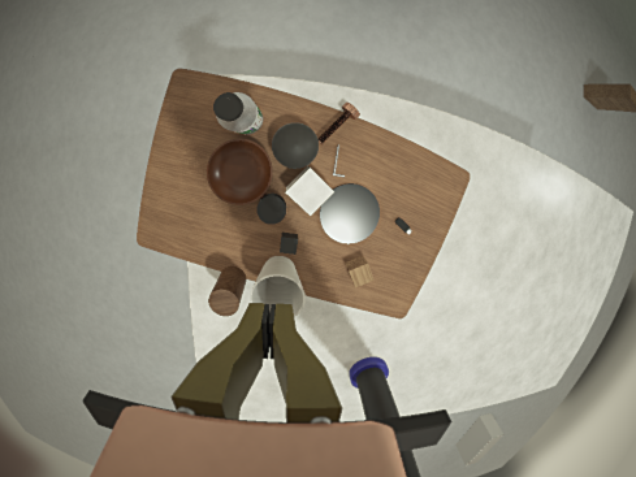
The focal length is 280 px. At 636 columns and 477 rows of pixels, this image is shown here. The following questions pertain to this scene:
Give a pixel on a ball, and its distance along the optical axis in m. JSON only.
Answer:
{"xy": [295, 146], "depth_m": 0.351}

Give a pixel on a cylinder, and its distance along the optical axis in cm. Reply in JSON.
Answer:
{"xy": [228, 291], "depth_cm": 38.9}

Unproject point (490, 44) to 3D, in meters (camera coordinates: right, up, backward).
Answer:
(1.046, 1.160, -1.173)

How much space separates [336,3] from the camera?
3.498 feet

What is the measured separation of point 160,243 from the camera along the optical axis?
439 mm

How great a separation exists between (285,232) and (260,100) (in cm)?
21.5

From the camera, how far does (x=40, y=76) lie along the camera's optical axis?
91.5 cm

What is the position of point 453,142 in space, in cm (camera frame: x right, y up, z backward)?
(23.8, 17.0, -43.5)

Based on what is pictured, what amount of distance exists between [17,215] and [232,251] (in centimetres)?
212.4

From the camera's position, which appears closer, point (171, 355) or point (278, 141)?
point (278, 141)

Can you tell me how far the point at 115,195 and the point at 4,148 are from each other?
1.19 meters

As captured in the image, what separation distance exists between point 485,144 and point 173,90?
548mm

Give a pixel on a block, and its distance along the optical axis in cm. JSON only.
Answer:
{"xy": [289, 243], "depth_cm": 43.6}

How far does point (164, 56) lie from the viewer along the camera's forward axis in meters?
1.06

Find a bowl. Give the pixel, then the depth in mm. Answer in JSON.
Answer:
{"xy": [239, 172], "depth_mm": 414}

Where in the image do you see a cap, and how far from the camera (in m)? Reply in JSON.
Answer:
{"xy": [272, 208], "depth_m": 0.418}

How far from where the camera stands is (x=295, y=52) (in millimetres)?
1143

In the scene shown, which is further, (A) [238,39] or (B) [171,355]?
(B) [171,355]

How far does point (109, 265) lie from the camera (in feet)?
4.51

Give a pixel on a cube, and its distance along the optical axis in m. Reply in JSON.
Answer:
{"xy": [308, 190], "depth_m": 0.390}

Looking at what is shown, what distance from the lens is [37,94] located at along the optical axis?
949mm

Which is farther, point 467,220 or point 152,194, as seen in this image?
point 467,220

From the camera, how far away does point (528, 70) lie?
4.033 feet
